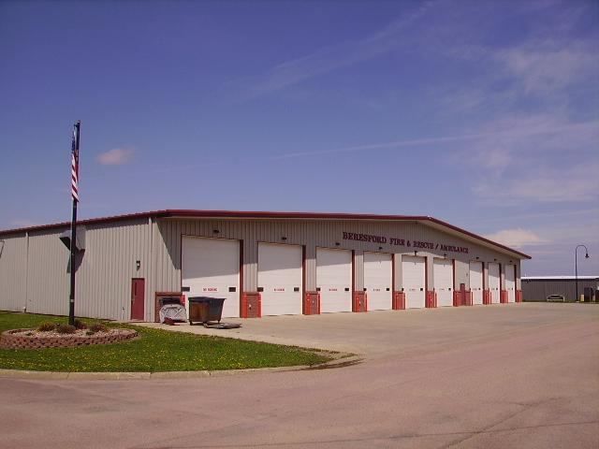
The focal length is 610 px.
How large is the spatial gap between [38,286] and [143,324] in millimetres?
10702

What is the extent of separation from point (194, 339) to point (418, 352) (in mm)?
6147

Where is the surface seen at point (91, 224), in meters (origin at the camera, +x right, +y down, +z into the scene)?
(-9.32, 0.02, 27.27)

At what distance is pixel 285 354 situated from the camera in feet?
46.6

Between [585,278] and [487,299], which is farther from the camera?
[585,278]

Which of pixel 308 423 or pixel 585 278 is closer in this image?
pixel 308 423

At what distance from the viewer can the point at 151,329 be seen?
19812mm

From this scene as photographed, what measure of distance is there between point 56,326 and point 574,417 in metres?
12.5

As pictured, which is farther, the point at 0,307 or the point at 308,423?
the point at 0,307

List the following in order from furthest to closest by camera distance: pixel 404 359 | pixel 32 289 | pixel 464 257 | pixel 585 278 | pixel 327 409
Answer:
pixel 585 278
pixel 464 257
pixel 32 289
pixel 404 359
pixel 327 409

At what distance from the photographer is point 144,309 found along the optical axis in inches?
941

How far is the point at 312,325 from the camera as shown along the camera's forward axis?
2367 cm

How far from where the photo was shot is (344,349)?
52.5 ft

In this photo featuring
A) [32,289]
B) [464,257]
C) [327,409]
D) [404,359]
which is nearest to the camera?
[327,409]

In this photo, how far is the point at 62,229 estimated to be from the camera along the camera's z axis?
29.4 meters

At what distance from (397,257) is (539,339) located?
19773 millimetres

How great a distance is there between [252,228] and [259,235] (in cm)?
56

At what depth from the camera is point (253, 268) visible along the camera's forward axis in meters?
28.1

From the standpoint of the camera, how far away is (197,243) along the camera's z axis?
25922 millimetres

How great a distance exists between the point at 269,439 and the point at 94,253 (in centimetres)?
2199

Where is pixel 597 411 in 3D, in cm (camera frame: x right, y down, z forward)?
(408, 256, 834)

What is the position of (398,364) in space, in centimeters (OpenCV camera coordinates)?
(216, 306, 1332)

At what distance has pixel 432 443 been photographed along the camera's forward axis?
21.6 ft
